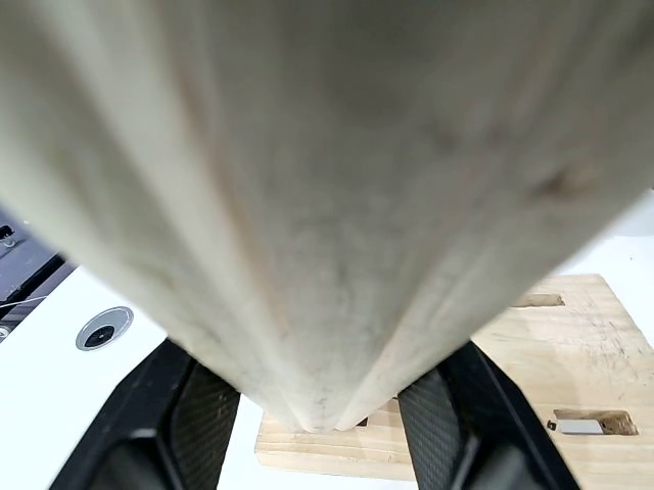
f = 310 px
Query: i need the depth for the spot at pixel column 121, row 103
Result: It's roughly 3.3 cm from the lens.
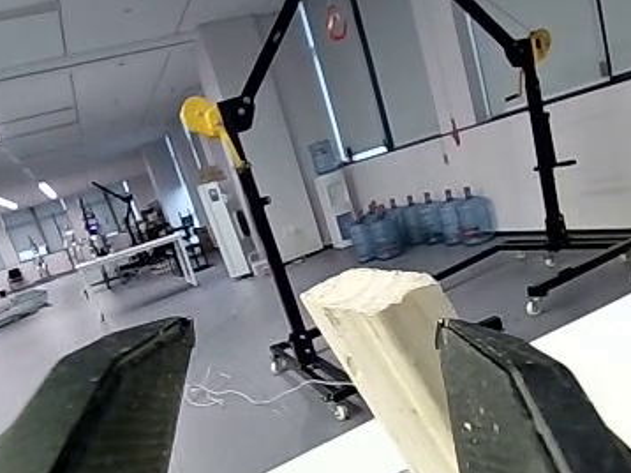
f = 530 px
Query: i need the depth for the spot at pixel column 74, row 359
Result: It's roughly 7.3 cm from the lens.
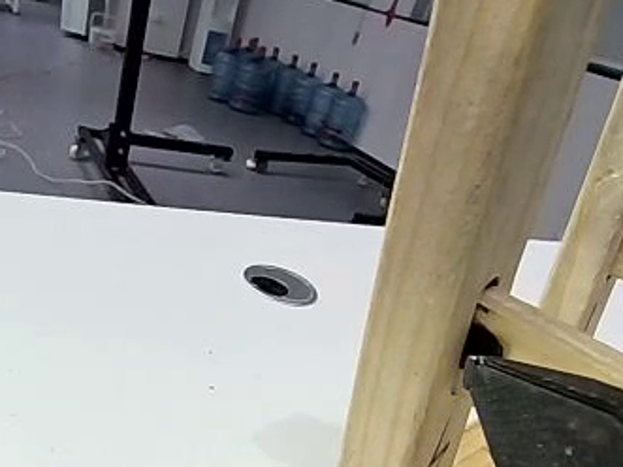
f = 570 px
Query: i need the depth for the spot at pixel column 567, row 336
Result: It's roughly 11.1 cm from the lens.
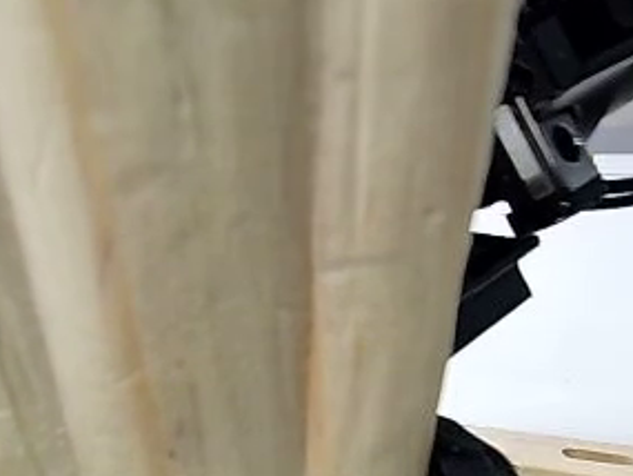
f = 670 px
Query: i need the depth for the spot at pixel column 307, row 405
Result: It's roughly 5.7 cm from the lens.
